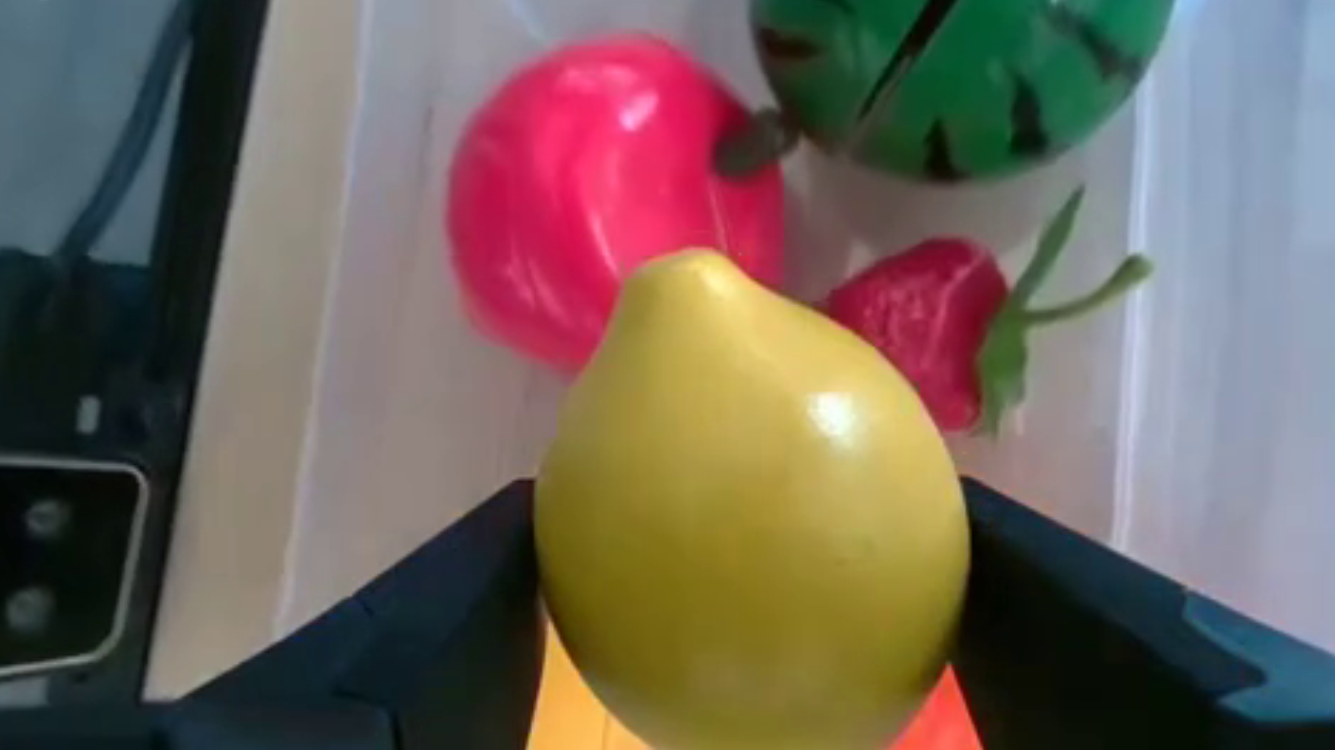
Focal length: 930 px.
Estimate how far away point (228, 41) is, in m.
0.24
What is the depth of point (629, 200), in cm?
14.9
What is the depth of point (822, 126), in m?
0.15
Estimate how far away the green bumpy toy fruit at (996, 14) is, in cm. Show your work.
True size ≈ 6.2 cm
Edge pixels: (751, 14), (1168, 14)
Apparent size = 1168 - 751 = 417 px
Depth = focal length × true size / apparent size = 930 × 6.2 / 417 = 13.8 cm
